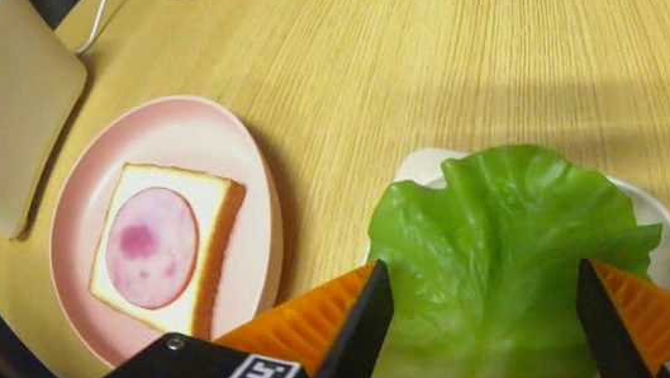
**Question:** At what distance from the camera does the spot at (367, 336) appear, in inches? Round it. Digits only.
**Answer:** 5

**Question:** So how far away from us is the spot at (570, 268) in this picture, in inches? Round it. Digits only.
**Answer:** 5

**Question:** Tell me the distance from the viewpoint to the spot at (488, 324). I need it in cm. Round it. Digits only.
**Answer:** 13

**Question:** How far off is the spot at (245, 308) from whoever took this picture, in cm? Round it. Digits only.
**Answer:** 20

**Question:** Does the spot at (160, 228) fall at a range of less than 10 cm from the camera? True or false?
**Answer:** false

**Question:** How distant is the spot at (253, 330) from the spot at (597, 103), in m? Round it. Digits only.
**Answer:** 0.21

